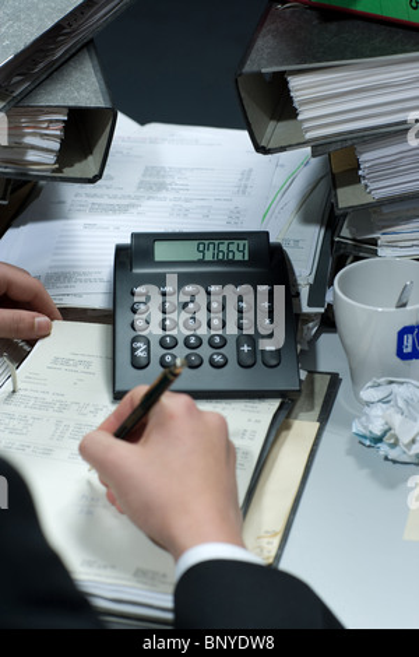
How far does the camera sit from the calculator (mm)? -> 1179 millimeters or so.
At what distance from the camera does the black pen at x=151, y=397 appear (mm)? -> It's about 985 millimeters away.
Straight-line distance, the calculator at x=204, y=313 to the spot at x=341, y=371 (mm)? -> Somewhere around 141 millimeters.
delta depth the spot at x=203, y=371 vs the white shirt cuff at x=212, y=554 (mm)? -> 212 millimeters more distance.
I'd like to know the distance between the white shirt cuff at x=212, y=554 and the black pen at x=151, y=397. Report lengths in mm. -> Just about 127 millimeters.
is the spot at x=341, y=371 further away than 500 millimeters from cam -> Yes.
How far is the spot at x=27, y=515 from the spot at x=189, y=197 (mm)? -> Around 544 millimeters.
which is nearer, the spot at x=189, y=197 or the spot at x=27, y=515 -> The spot at x=27, y=515 is closer to the camera.
